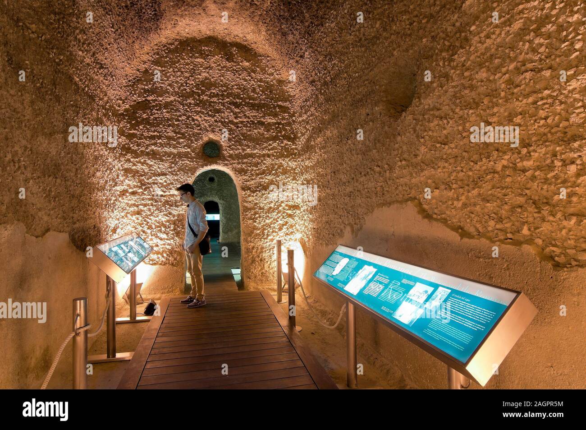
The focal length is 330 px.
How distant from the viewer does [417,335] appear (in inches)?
76.0

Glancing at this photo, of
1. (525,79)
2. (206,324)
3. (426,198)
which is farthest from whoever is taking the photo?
(206,324)

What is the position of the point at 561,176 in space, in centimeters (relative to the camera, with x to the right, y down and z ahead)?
(155, -22, 189)

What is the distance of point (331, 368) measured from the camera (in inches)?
141

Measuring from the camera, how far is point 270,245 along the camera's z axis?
6.59m

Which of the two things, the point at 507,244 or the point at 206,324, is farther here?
the point at 206,324

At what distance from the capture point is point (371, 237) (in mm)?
3951

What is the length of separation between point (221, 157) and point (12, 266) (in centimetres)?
415

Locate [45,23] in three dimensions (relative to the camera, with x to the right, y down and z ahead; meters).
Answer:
(-2.46, -1.90, 3.27)

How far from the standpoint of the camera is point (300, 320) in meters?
5.09

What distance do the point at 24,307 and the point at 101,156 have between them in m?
2.75

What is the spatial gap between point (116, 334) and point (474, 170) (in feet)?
15.6

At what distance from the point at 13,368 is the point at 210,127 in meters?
4.73

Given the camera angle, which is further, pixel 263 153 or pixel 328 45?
pixel 263 153

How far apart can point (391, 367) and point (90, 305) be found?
390cm

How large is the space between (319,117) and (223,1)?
2573 mm

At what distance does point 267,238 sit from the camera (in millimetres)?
6562

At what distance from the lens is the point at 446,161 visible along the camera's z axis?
2.75 metres

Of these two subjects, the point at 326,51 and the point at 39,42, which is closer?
the point at 39,42

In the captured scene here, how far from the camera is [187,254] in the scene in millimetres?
4973

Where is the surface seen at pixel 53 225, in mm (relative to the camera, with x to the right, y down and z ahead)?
(-2489, 113, 3420)

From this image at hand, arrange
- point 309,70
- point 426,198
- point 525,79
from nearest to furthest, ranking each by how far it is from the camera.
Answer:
point 525,79 < point 426,198 < point 309,70

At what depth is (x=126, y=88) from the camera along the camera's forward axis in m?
5.85
